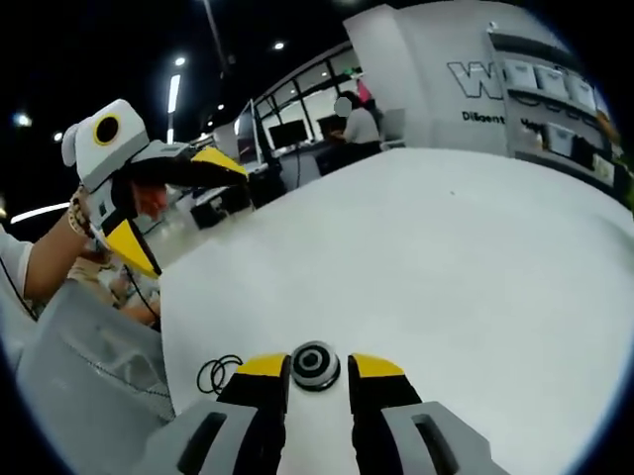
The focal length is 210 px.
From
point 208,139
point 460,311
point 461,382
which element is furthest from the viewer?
point 208,139

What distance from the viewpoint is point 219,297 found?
0.956ft

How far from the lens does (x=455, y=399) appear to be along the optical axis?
102mm

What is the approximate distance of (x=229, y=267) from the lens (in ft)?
1.176

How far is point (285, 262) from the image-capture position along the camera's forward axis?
321mm

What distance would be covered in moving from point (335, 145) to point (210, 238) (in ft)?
5.692

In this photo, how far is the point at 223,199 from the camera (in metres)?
3.204

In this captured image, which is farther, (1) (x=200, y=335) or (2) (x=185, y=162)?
(1) (x=200, y=335)

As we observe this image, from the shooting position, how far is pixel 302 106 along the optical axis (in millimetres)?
3167

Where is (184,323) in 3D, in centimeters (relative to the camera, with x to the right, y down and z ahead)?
(-20.6, 10.9, 25.8)

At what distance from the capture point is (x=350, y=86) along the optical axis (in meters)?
2.475

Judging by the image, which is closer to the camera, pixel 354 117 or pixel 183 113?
pixel 354 117

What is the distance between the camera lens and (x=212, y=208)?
10.514 feet

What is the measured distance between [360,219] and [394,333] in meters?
0.245

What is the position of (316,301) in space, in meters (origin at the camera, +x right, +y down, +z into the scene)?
(-0.004, 0.057, 0.236)

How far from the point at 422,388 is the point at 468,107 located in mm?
2463

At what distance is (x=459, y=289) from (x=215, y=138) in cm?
513.8
